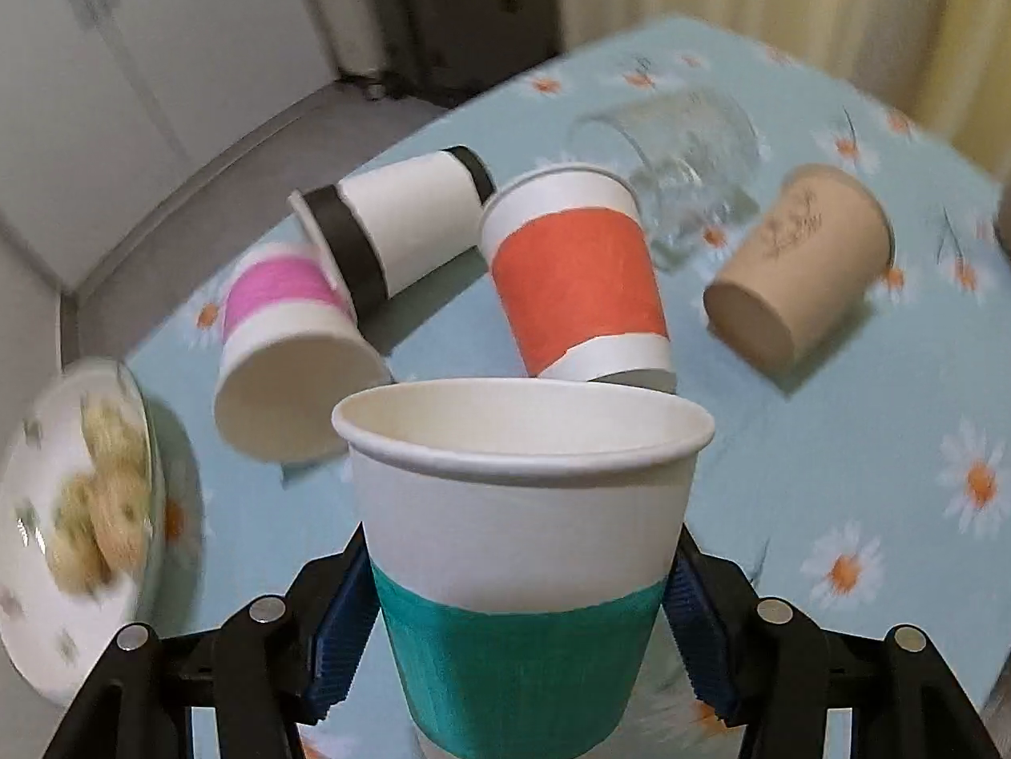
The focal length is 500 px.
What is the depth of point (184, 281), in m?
0.935
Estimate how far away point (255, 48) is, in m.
0.935
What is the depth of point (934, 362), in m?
0.204
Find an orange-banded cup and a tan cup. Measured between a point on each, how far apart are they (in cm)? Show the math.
Orange-banded cup: pixel (564, 246), depth ≈ 18.4 cm
Tan cup: pixel (823, 243), depth ≈ 18.1 cm
Gap in the image plane ≈ 11.5 cm
Depth gap = 18.4 - 18.1 = 0.3 cm
Distance = √(gap in the image plane² + depth gap²) = √(11.5² + 0.3²) = 11.5 cm
